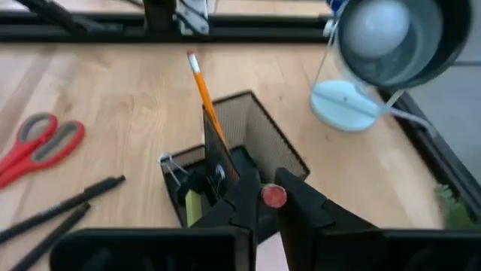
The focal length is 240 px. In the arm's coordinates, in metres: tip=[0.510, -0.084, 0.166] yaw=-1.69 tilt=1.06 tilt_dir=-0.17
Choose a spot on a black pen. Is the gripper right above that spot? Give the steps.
Black pen: at (102, 187)
Spot straight below the gripper: (239, 264)
Gap right in the picture ≈ -0.152 m
Gap up in the picture ≈ 0.071 m
Picture right, in the arm's axes = (cos(yaw), sin(yaw)) = (cos(-1.69), sin(-1.69)) = (-0.119, -0.993)
Picture up, in the arm's axes = (-sin(yaw), cos(yaw)) = (0.993, -0.119)
Move = gap right × picture right + gap up × picture up = -0.152 × (-0.119, -0.993) + 0.071 × (0.993, -0.119) = (0.089, 0.142) m
New position = tip + move = (0.510, -0.084) + (0.089, 0.142) = (0.599, 0.058) m
Distance to move = √(0.089² + 0.142²) = 0.168 m
Lined up (within 0.02 m)? 0.168 ≥ 0.02, so no
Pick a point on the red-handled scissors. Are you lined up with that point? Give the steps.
Red-handled scissors: at (34, 154)
Spot straight below the gripper: (239, 264)
Gap right in the picture ≈ -0.239 m
Gap up in the picture ≈ 0.105 m
Picture right, in the arm's axes = (cos(yaw), sin(yaw)) = (cos(-1.69), sin(-1.69)) = (-0.119, -0.993)
Picture up, in the arm's axes = (-sin(yaw), cos(yaw)) = (0.993, -0.119)
Move = gap right × picture right + gap up × picture up = -0.239 × (-0.119, -0.993) + 0.105 × (0.993, -0.119) = (0.133, 0.225) m
New position = tip + move = (0.510, -0.084) + (0.133, 0.225) = (0.643, 0.141) m
Distance to move = √(0.133² + 0.225²) = 0.261 m
Lined up (within 0.02 m)? 0.261 ≥ 0.02, so no
